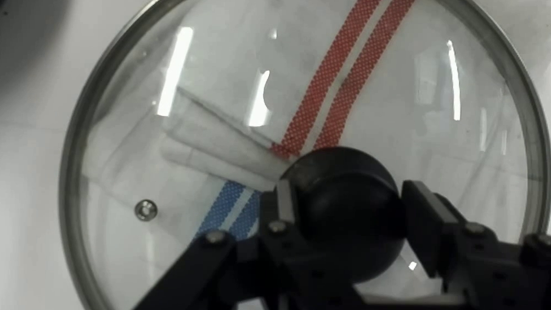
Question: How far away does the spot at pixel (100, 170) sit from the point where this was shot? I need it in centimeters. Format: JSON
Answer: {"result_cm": 19.8}

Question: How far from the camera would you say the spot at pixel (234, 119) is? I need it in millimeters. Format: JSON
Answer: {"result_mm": 179}

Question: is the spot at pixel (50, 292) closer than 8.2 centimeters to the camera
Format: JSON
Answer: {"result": false}

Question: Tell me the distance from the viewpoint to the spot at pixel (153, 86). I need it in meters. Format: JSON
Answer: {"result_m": 0.194}

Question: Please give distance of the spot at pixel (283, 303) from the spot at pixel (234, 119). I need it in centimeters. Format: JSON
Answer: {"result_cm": 9.3}

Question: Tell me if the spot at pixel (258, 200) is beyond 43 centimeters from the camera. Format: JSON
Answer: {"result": false}

